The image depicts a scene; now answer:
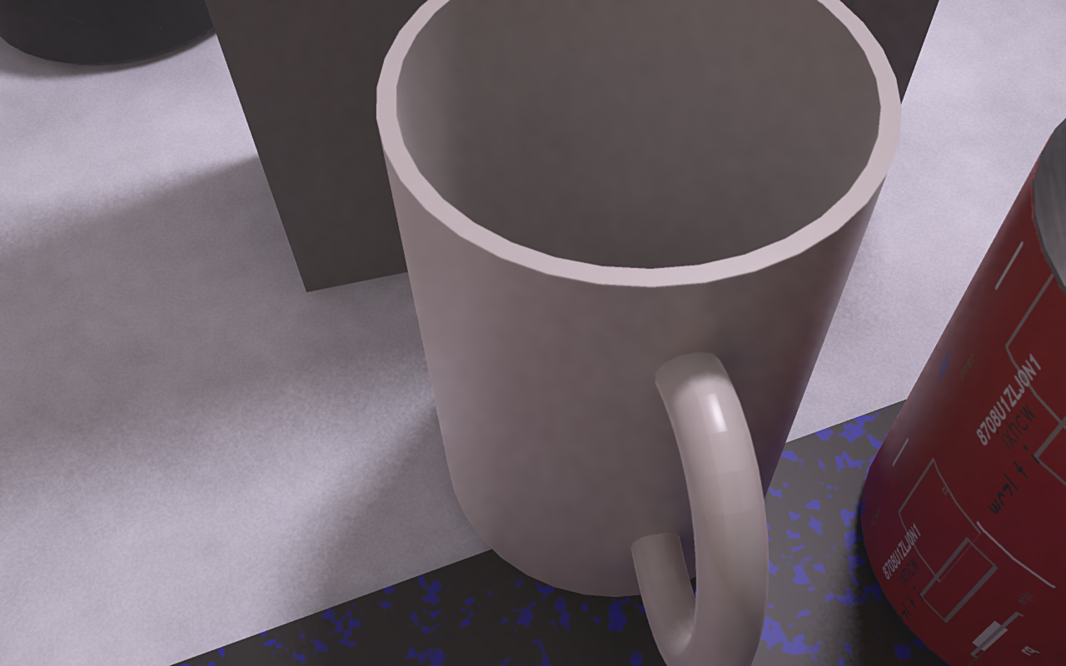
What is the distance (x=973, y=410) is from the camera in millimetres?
162

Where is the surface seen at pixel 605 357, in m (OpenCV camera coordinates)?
(0.011, 0.004, 0.141)

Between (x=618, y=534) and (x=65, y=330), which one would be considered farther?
(x=65, y=330)

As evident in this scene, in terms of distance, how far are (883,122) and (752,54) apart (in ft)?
0.140

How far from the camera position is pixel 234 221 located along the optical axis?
29.1cm

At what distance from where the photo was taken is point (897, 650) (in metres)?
0.210

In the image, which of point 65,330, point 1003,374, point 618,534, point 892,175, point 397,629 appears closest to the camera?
point 1003,374

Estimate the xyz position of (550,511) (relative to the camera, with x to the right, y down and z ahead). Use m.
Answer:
(0.003, 0.034, 0.188)

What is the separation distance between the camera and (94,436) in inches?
9.82

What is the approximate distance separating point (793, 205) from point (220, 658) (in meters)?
0.154

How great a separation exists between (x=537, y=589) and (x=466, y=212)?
0.086m

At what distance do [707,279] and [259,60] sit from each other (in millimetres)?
127

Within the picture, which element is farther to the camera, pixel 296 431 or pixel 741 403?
pixel 296 431

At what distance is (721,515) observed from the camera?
129 mm

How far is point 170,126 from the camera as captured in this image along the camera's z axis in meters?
0.316

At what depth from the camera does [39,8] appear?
1.023 ft

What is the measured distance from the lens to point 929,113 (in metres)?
0.310
